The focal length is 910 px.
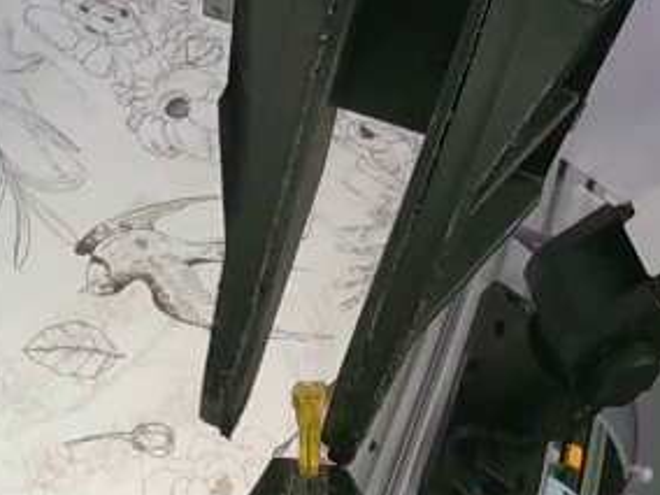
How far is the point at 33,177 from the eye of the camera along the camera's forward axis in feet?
1.654

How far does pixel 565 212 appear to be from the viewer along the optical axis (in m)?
0.752

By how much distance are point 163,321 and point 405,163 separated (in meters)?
0.266

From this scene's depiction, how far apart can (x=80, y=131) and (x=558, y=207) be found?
1.291ft

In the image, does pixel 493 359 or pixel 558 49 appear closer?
pixel 558 49

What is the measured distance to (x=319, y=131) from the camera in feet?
0.459

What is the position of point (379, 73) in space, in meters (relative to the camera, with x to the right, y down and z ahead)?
(0.010, -0.033, 0.182)

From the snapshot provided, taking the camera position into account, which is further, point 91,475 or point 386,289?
point 91,475

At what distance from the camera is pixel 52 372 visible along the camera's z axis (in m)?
0.433

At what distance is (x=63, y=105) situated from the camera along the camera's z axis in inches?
21.67

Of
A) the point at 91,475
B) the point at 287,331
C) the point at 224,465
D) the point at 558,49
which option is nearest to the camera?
the point at 558,49

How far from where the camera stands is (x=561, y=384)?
524 mm

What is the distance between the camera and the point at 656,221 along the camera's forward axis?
45.9cm

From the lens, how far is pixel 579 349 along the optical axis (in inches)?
18.75

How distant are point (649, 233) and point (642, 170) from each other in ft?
1.179

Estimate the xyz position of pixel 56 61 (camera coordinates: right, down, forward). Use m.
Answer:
(-0.167, -0.112, 0.572)

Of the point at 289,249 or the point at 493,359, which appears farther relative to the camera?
the point at 493,359

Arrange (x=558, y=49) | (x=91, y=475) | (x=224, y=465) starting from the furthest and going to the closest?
(x=224, y=465)
(x=91, y=475)
(x=558, y=49)

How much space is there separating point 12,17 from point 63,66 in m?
0.045

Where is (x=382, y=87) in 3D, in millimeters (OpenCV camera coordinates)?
(10, -31, 184)

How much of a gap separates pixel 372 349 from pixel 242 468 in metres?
0.335

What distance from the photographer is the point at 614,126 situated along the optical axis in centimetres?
77.9

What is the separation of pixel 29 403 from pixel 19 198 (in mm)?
126
